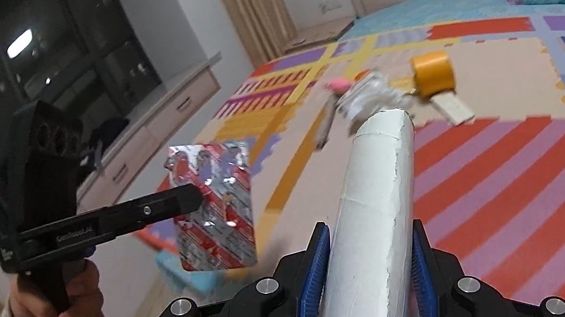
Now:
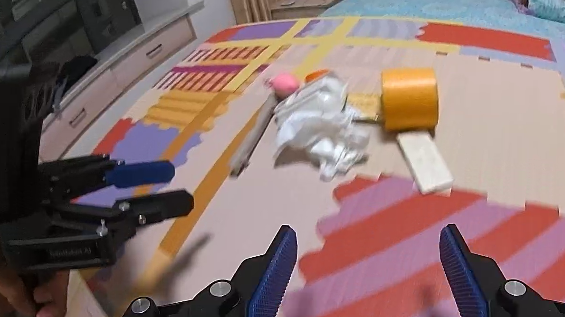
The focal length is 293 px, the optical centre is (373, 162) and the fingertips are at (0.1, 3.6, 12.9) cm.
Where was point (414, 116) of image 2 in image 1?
[440, 82]
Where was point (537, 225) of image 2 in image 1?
[536, 127]
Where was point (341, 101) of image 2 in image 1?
[386, 85]
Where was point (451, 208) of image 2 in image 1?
[476, 129]
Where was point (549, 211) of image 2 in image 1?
[544, 118]
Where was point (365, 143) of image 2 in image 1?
[411, 105]
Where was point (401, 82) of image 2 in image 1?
[426, 62]
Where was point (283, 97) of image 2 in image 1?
[341, 94]
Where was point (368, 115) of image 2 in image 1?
[407, 91]
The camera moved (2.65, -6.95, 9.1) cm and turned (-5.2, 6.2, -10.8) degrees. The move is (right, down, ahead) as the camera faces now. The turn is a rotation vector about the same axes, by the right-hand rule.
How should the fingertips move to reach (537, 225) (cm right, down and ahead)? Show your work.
Match in image 1: (536, 127)
Lens distortion: too large to triangulate
Estimated depth ≈ 16.6 cm
Right of the camera ≈ 10.7 cm
Down from the camera ≈ 4.1 cm
Offset = (right, down, depth) - fingertips = (10.7, 4.1, 16.6) - (0.1, 3.6, 12.9) = (10.6, 0.5, 3.7) cm
Between the fingers? no
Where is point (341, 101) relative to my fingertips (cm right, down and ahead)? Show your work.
Match in image 1: (386, 85)
Lens distortion: small
Without the rotation = (386, 85) rotated by (5.2, -6.2, 10.8) degrees = (371, 57)
Parallax in y = 57 - 101 = -44 px
Pixels from centre = 57 - 162 = -105 px
Depth = (focal length * move down - pixels from centre * move ahead) / parallax = (293 * (-6.95) - (-105) * 9.1) / (-44) = (-2036.35 - (-955.5)) / (-44) = -1080.85 / (-44) = 24.6 cm
Right of the camera = (x - centre x) * depth / focal length = (341 - 373) * 24.6 / 293 = -2.7 cm
Down from the camera = (y - centre y) * depth / focal length = (101 - 162) * 24.6 / 293 = -5.1 cm
Offset = (right, down, depth) - fingertips = (-2.7, -5.1, 24.6) - (0.1, 3.6, 12.9) = (-2.8, -8.7, 11.7) cm
Between the fingers? no
